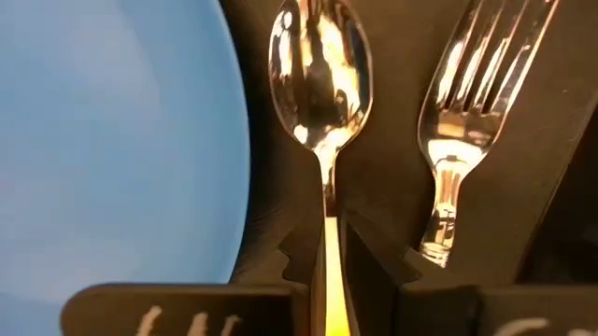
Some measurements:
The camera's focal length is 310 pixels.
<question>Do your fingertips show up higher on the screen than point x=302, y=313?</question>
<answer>Yes.</answer>
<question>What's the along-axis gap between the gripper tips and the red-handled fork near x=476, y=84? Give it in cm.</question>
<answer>The red-handled fork near x=476, y=84 is 0.7cm ahead.</answer>
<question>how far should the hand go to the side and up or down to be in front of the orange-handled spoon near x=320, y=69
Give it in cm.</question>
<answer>0.3cm left and 5.2cm up in the gripper's frame.</answer>
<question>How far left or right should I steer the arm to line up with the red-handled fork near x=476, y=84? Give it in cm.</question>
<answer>4.7cm right, approximately.</answer>
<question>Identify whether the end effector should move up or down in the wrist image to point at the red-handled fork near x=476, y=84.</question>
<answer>Looks like up.</answer>
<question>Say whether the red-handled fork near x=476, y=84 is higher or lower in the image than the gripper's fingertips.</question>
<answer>The red-handled fork near x=476, y=84 is higher in the image.</answer>
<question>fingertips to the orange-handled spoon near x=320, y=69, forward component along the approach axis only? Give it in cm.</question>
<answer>1.2cm from the fingertips.</answer>
